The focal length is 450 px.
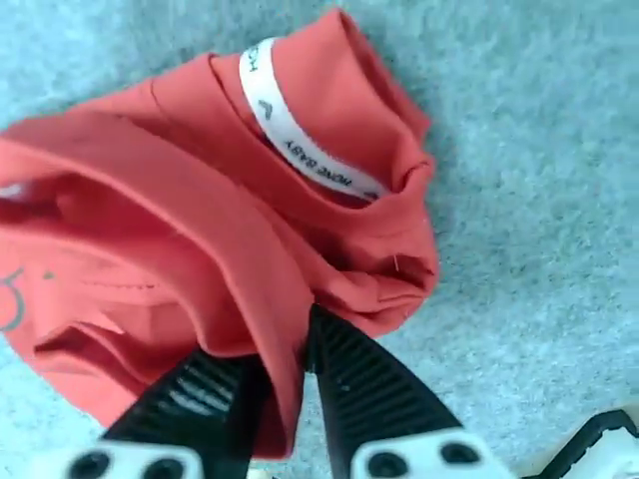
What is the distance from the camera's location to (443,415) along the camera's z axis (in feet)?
0.276

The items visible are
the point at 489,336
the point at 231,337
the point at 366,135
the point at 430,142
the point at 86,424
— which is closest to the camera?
the point at 231,337

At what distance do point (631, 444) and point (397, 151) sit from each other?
0.656ft

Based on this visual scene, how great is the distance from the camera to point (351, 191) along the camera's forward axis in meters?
0.141

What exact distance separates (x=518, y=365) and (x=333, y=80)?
16.0cm

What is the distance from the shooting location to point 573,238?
16.9 centimetres

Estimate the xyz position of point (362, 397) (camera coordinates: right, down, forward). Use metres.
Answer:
(0.011, 0.032, 0.091)

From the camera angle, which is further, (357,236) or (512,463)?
(512,463)

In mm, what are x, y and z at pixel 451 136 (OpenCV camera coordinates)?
(47, -33, 150)

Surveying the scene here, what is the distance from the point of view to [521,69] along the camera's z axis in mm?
137

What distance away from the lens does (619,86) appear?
0.139 m

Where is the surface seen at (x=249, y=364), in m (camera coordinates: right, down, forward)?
(-0.013, 0.029, 0.103)

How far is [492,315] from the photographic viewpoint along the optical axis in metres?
0.192

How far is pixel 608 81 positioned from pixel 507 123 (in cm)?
3.0

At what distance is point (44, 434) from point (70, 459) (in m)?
0.227

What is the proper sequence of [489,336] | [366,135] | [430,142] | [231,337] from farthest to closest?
[489,336]
[430,142]
[366,135]
[231,337]

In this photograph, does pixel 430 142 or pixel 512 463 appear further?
pixel 512 463

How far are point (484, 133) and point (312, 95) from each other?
62mm

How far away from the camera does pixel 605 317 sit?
0.622ft

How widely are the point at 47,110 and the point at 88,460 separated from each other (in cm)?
12.1

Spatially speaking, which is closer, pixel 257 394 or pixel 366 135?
pixel 257 394

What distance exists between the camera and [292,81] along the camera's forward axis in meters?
0.123

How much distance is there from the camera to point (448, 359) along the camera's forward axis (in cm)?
20.7
